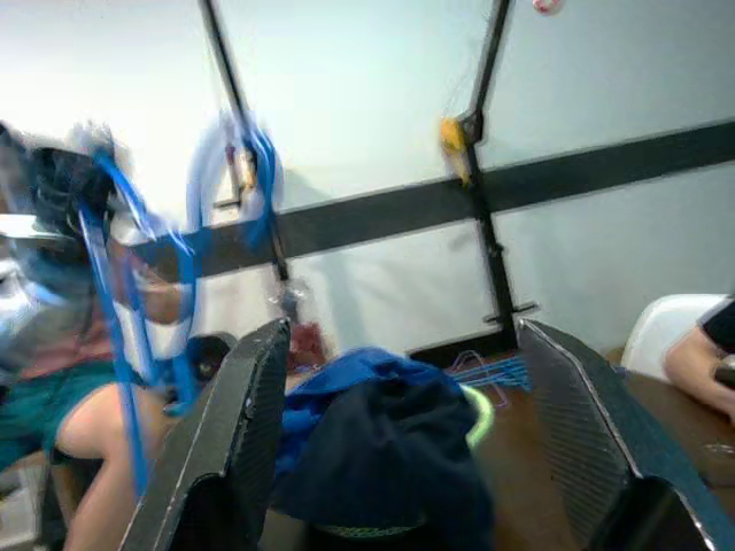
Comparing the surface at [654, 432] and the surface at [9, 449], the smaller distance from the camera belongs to the surface at [654, 432].
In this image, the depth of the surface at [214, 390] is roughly 79 mm.
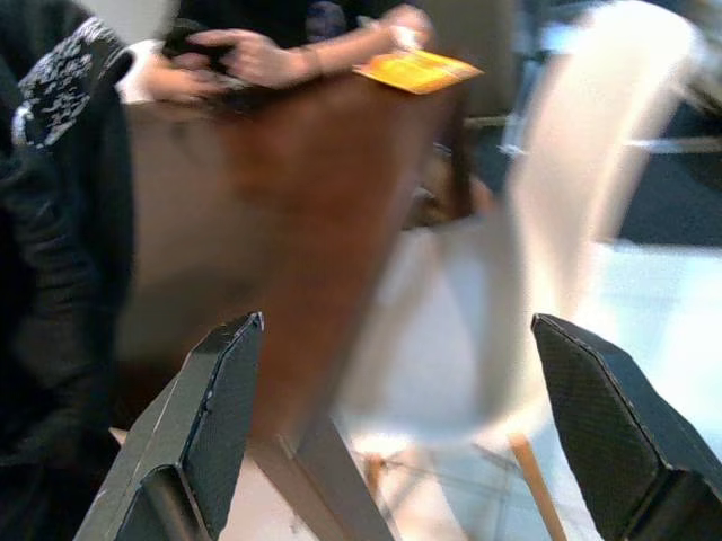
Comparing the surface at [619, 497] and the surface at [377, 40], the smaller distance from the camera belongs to the surface at [619, 497].
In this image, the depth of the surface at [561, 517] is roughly 784 mm.
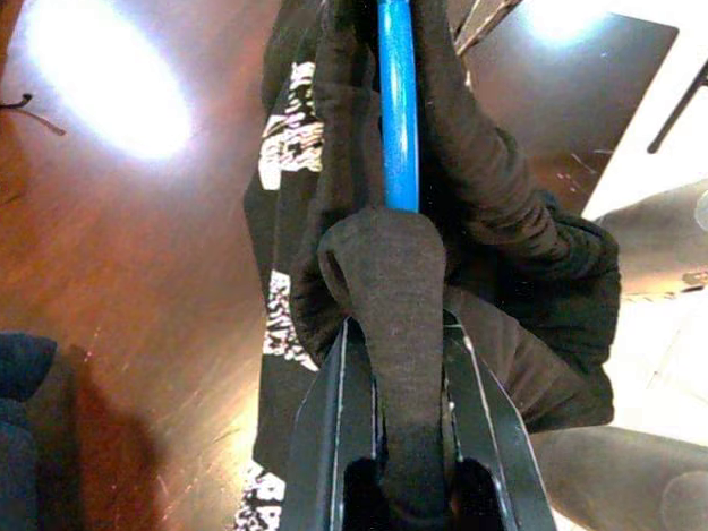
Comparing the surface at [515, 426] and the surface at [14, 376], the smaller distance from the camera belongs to the surface at [515, 426].
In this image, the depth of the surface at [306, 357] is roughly 121 mm.
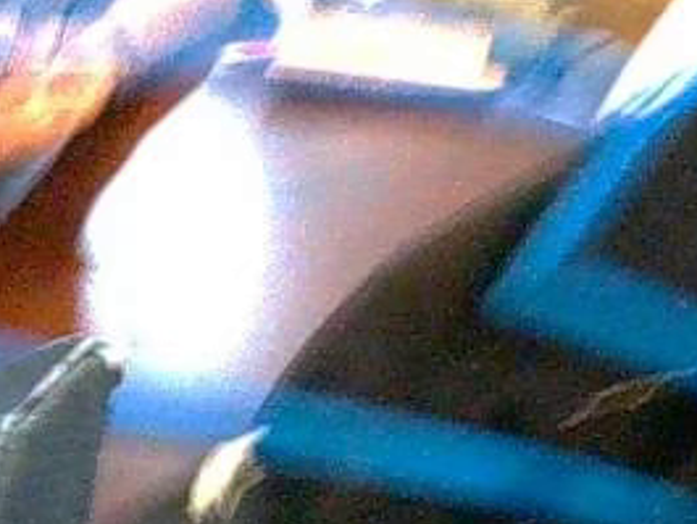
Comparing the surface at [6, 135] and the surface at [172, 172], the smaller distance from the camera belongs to the surface at [6, 135].
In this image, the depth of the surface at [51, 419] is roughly 88 mm.
